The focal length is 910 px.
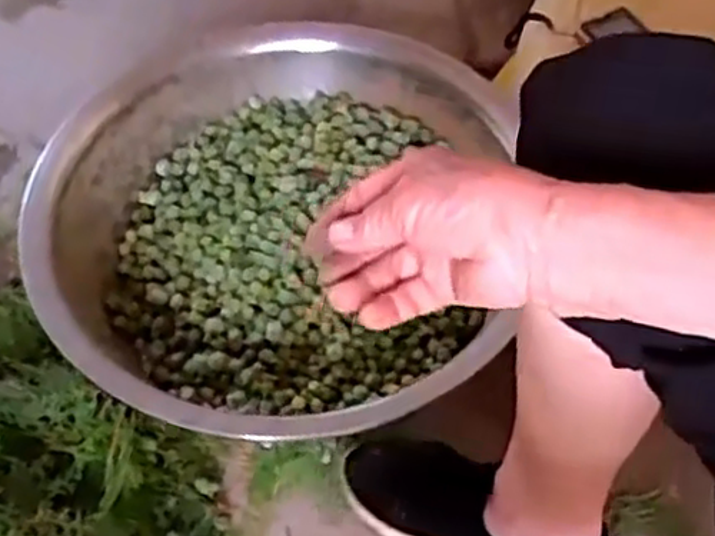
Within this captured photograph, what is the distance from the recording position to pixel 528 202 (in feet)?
1.235

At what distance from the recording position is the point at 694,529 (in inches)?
30.29

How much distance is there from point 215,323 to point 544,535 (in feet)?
1.164

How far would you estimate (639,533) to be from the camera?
2.525 ft

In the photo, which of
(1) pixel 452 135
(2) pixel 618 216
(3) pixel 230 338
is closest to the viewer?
(2) pixel 618 216

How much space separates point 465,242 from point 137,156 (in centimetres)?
62.5

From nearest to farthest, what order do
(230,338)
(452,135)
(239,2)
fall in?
(230,338)
(452,135)
(239,2)

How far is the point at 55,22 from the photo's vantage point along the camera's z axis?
124.5 centimetres

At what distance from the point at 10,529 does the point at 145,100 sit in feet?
1.410

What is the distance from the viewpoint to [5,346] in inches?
32.50

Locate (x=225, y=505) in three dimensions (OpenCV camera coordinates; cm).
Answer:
(-11.7, 21.0, 81.4)

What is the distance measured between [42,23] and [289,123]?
19.02 inches

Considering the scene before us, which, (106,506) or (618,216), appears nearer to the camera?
(618,216)

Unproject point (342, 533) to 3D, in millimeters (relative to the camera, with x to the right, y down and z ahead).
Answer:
(-13, 231, 796)

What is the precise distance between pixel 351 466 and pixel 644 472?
259 mm

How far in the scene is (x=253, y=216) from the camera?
886 mm

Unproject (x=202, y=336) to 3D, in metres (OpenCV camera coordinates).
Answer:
(-0.144, 0.064, 0.849)

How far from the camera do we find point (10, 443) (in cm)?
74.1

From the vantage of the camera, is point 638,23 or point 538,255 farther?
point 638,23

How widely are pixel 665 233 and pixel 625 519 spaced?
491 millimetres

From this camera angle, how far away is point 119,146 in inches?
36.15

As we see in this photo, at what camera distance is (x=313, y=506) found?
0.809m

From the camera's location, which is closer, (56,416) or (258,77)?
(56,416)
